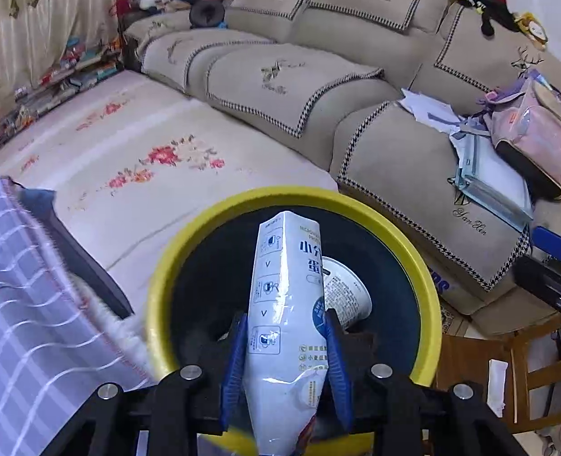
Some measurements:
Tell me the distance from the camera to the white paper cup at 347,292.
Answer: approximately 265 mm
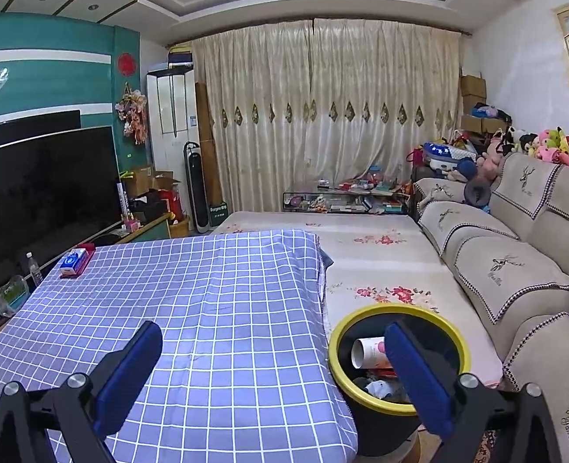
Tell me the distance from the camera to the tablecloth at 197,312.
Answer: approximately 389 mm
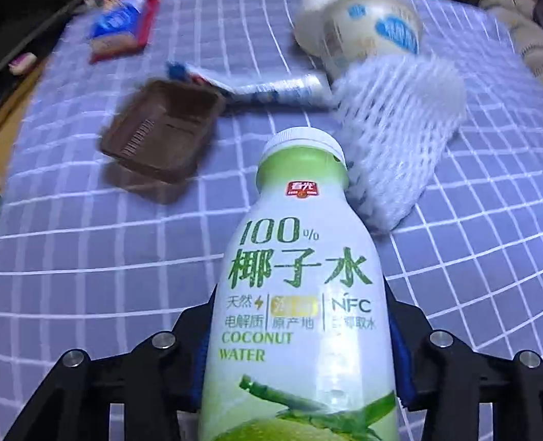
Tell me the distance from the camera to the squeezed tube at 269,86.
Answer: approximately 199 mm
